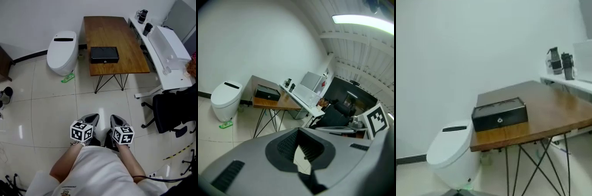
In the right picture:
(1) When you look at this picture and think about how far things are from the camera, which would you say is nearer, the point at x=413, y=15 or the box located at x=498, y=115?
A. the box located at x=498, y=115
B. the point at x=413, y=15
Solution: A
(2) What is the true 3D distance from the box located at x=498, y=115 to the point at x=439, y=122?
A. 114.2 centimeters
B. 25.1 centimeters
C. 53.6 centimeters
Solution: A
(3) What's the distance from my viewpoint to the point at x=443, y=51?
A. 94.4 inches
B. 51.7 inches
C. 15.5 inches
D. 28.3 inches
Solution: B
